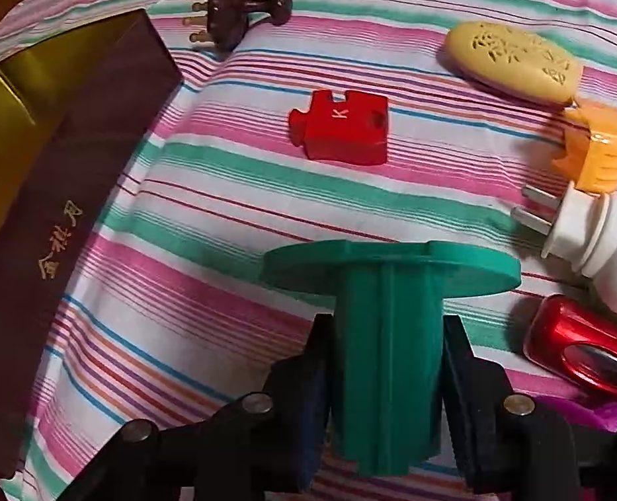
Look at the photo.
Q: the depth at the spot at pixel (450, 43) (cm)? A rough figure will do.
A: about 18 cm
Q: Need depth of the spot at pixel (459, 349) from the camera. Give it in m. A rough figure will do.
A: about 0.10 m
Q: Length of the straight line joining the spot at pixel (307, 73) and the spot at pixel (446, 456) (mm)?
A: about 197 mm
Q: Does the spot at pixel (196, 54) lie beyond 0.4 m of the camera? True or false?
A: false
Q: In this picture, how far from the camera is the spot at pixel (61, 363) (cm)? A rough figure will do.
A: about 17 cm
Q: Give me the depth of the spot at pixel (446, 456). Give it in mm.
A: about 119 mm
